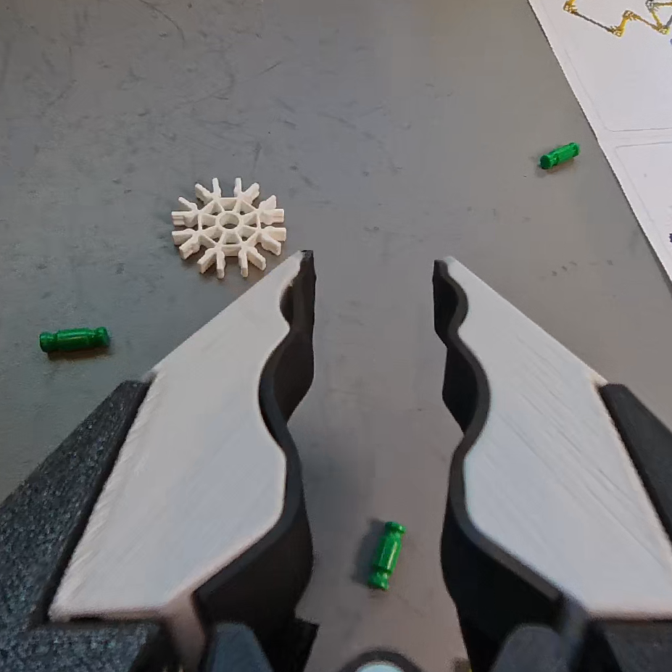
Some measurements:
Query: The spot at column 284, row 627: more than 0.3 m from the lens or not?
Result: No.
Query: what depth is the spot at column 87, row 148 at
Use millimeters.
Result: Approx. 214 mm.
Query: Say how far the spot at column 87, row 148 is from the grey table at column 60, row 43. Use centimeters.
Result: Approx. 5.5 cm.
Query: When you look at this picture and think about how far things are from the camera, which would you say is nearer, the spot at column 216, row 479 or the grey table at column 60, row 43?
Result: The spot at column 216, row 479.
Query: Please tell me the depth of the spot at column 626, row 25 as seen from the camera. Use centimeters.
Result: Approx. 28.0 cm.
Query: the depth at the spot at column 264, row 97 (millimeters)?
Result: Approx. 234 mm.
